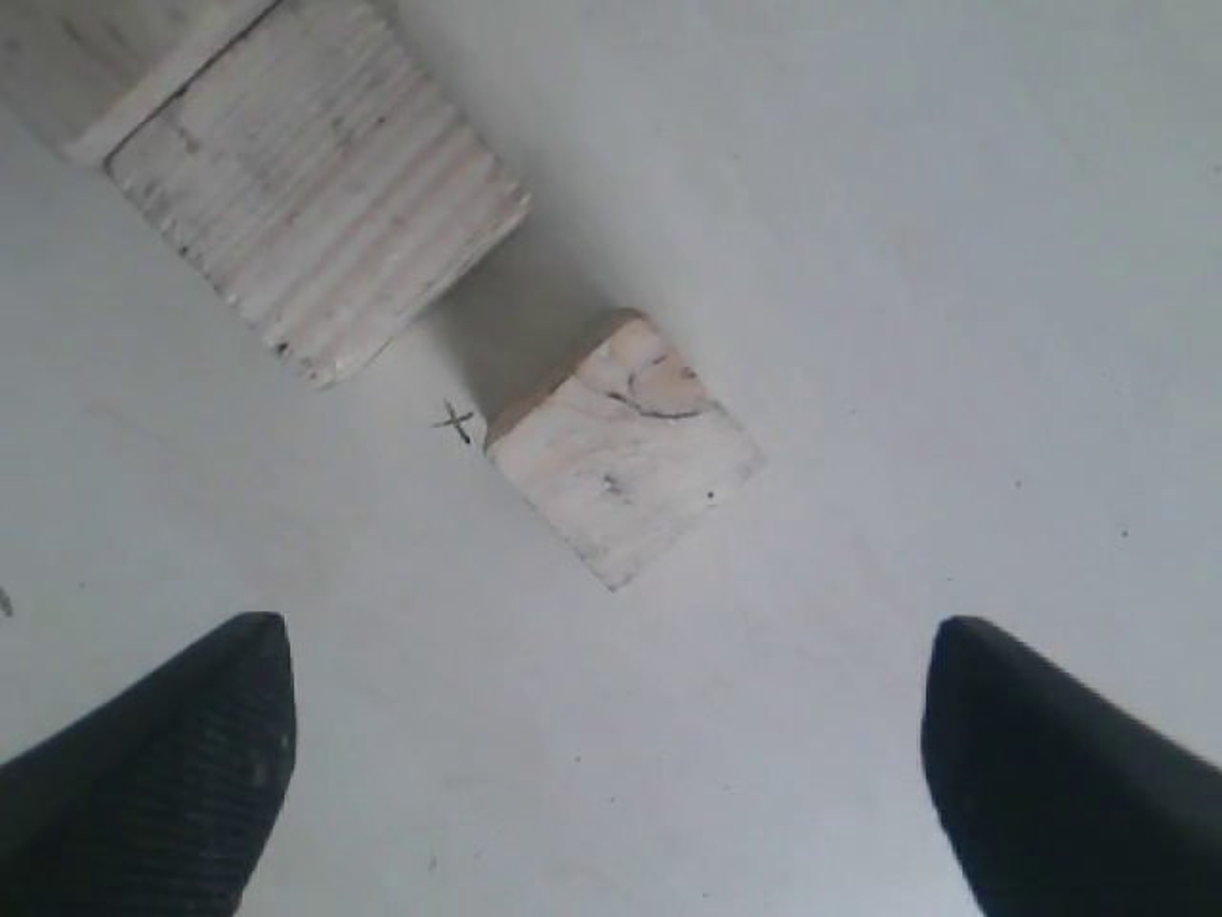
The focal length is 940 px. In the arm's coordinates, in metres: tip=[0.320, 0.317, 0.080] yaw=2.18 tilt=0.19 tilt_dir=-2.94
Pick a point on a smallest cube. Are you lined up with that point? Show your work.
Smallest cube: at (625, 442)
Spot straight below the gripper: (577, 534)
Offset right in the picture ~ 0.009 m
Offset up in the picture ~ 0.018 m
Picture right, in the arm's axes = (cos(yaw), sin(yaw)) = (cos(2.18), sin(2.18)) = (-0.572, 0.820)
Picture up, in the arm's axes = (-sin(yaw), cos(yaw)) = (-0.820, -0.572)
Move = offset right * picture right + offset up * picture up = 0.009 * (-0.572, 0.820) + 0.018 * (-0.820, -0.572) = (-0.020, -0.003) m
New position = tip + move = (0.320, 0.317) + (-0.020, -0.003) = (0.300, 0.314) m
Length of the move = sqrt((-0.020)**2 + (-0.003)**2) = 0.02022 m
Lined up (within 0.02 m)? 0.02022 >= 0.02, so no
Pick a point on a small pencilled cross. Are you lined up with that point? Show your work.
Small pencilled cross: at (453, 421)
Spot straight below the gripper: (577, 534)
Offset right in the picture ~ -0.025 m
Offset up in the picture ~ 0.014 m
Picture right, in the arm's axes = (cos(yaw), sin(yaw)) = (cos(2.18), sin(2.18)) = (-0.572, 0.820)
Picture up, in the arm's axes = (-sin(yaw), cos(yaw)) = (-0.820, -0.572)
Move = offset right * picture right + offset up * picture up = -0.025 * (-0.572, 0.820) + 0.014 * (-0.820, -0.572) = (0.003, -0.029) m
New position = tip + move = (0.320, 0.317) + (0.003, -0.029) = (0.323, 0.288) m
Length of the move = sqrt(0.003**2 + (-0.029)**2) = 0.029 m
Lined up (within 0.02 m)? 0.029 >= 0.02, so no
